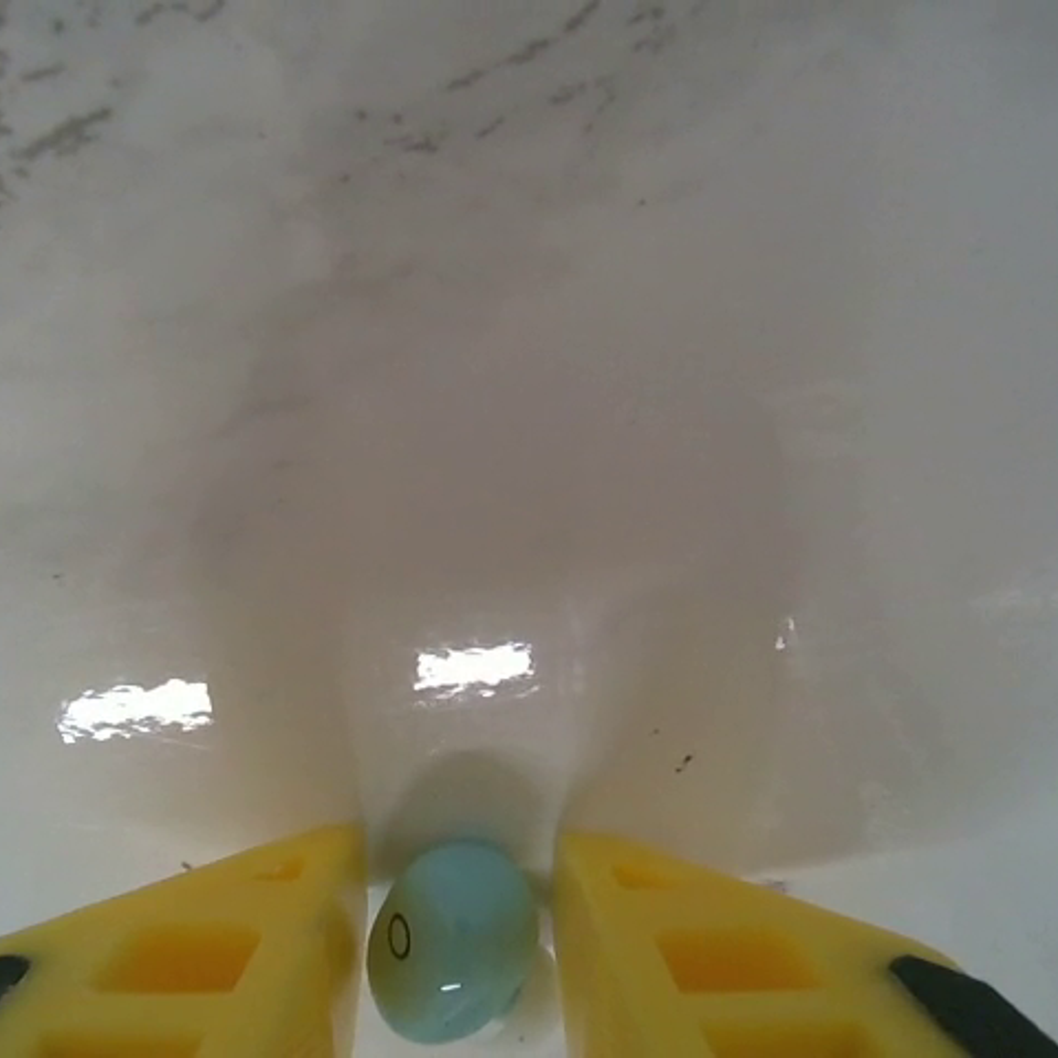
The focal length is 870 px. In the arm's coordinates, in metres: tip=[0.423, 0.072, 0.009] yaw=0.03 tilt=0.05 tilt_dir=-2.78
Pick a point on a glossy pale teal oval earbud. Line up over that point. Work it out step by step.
Glossy pale teal oval earbud: at (450, 937)
Spot straight below the gripper: (460, 866)
Offset right in the image ≈ -0.001 m
Offset up in the image ≈ 0.001 m
Image right, in the arm's axes = (cos(yaw), sin(yaw)) = (cos(0.03), sin(0.03)) = (1.000, 0.030)
Image up, in the arm's axes = (-sin(yaw), cos(yaw)) = (-0.030, 1.000)
Move = offset right · image right + offset up · image up = -0.001 · (1.000, 0.030) + 0.001 · (-0.030, 1.000) = (-0.001, 0.001) m
Target = tip + move = (0.423, 0.072) + (-0.001, 0.001) = (0.422, 0.073) m
Length of the move = √((-0.001)² + 0.001²) = 0.001 m
Lined up to begin with (within 0.02 m)? 0.001 < 0.02, so yes
